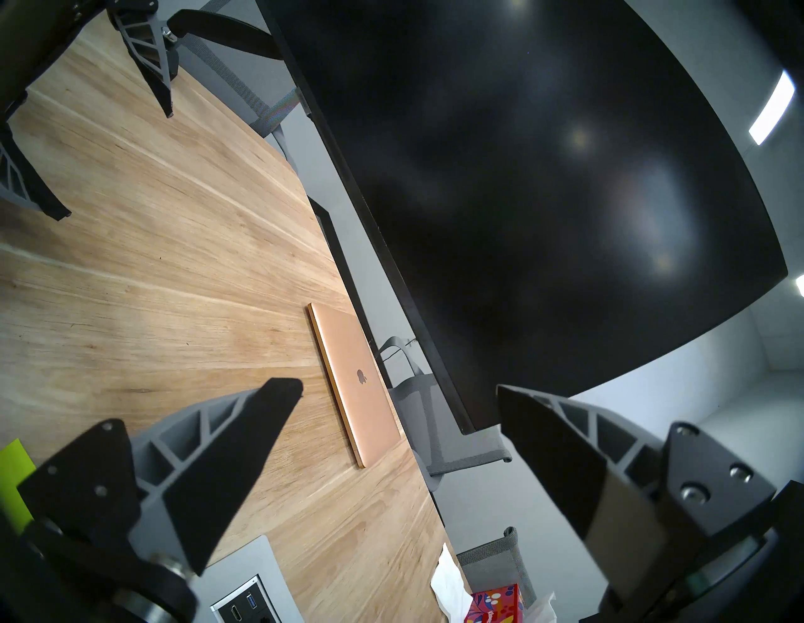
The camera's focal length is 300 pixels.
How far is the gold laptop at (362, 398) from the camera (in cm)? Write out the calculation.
Real size ≈ 30.6 cm
Opposite edges: (331, 307), (382, 457)
Size in the image = √((382 − 331)² + (457 − 307)²) = 158 px
Distance = focal length × real size / size in the image = 300 × 30.6 / 158 = 58.1 cm
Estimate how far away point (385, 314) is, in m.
2.676
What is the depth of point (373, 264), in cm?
272.5
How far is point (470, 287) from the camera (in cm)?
28.0
